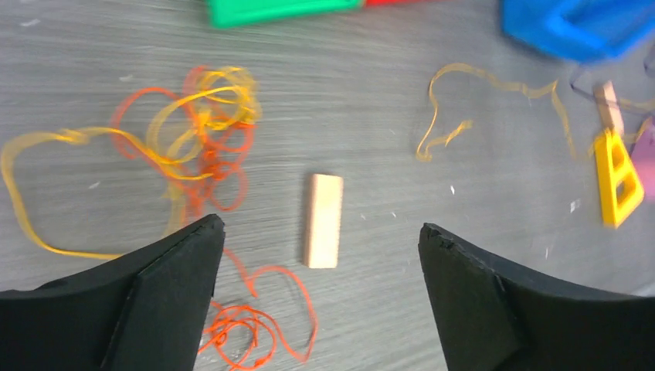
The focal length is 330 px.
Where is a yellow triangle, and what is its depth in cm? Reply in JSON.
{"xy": [617, 174], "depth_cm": 47.7}
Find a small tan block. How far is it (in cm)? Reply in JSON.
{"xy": [326, 192], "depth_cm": 26.9}
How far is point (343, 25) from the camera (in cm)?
29.4
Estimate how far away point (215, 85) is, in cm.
24.5
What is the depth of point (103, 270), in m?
0.09
